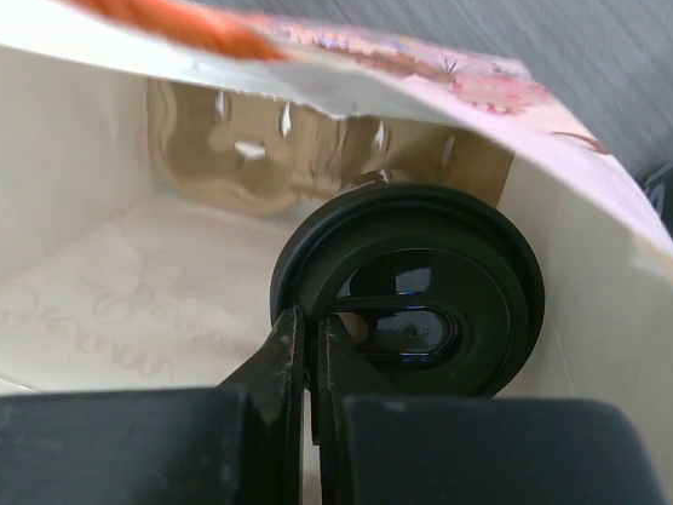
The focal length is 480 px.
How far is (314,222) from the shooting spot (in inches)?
5.56

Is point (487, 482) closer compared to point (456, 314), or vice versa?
point (487, 482)

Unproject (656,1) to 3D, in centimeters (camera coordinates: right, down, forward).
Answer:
(21.7, -17.0, 33.0)

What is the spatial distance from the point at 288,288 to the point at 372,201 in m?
0.036

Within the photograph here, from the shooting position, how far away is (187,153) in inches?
11.04

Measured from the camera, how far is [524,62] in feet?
1.104

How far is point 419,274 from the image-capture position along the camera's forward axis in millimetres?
138

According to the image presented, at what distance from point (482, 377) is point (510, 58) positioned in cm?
26.5

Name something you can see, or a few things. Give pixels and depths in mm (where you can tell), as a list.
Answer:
- paper bag [81, 280]
- tan pulp holder [226, 158]: 283 mm
- takeout coffee [419, 293]: 139 mm

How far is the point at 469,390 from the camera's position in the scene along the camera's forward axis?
0.488 feet

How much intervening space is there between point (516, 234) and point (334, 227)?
2.12 inches

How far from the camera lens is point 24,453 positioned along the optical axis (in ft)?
0.099

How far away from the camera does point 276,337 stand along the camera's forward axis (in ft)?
0.369

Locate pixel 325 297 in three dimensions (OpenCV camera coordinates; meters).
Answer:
(-0.003, 0.013, 0.135)

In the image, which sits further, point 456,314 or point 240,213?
point 240,213

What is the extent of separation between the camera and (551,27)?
335mm

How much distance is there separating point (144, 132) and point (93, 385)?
0.165 meters

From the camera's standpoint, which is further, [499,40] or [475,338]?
[499,40]
